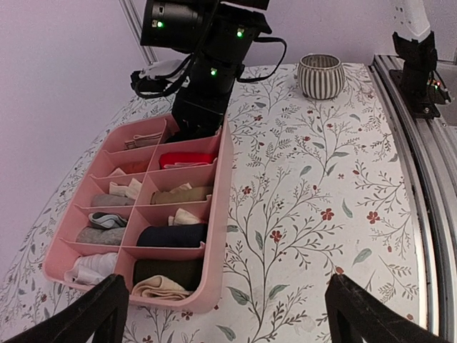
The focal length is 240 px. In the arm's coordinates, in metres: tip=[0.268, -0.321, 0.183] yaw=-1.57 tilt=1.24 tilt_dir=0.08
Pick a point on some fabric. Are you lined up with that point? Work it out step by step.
Fabric: pixel (158, 286)
Going straight down, the gripper lands at: (266, 332)
Error right in the picture ≈ -0.102 m
Error up in the picture ≈ 0.043 m
Picture right, in the arm's axes = (cos(yaw), sin(yaw)) = (cos(-1.57), sin(-1.57)) = (0.001, -1.000)
Picture up, in the arm's axes = (-sin(yaw), cos(yaw)) = (1.000, 0.001)
Move = error right * picture right + error up * picture up = -0.102 * (0.001, -1.000) + 0.043 * (1.000, 0.001) = (0.043, 0.102) m
New position = tip + move = (0.268, -0.321) + (0.043, 0.102) = (0.311, -0.219) m
Length of the move = sqrt(0.043^2 + 0.102^2) = 0.111 m
Lined up (within 0.02 m)? 0.111 >= 0.02, so no
